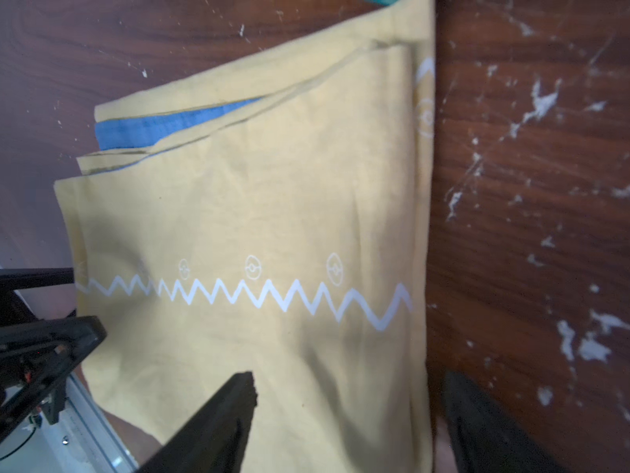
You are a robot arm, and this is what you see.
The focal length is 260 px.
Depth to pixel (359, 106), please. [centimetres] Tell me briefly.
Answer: 9.7 cm or so.
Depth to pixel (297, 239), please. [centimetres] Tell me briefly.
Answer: 11.4 cm or so.
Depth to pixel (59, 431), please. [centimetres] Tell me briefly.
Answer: 32.0 cm or so.
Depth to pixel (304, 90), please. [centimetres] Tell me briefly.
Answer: 11.0 cm or so.
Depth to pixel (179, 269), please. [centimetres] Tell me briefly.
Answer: 15.9 cm or so.
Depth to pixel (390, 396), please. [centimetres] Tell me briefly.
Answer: 10.0 cm or so.
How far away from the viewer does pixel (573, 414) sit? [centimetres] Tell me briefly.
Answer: Its depth is about 7.9 cm.
